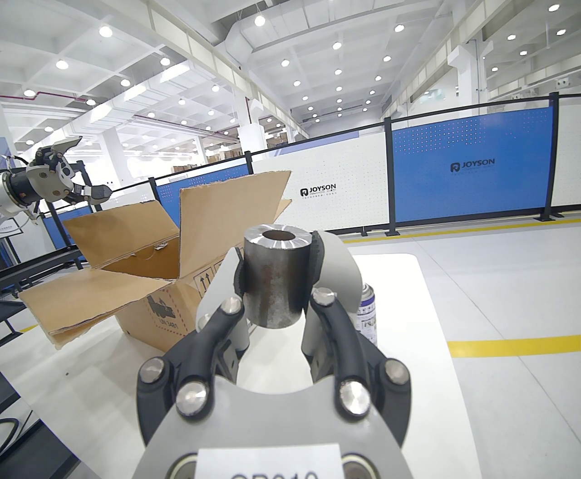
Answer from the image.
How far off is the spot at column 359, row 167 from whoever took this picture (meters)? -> Around 2.25 metres
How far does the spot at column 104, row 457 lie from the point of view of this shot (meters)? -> Around 0.23 metres
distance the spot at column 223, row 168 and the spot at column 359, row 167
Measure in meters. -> Around 1.51 metres
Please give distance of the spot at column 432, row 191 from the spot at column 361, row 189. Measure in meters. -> Around 0.68 metres
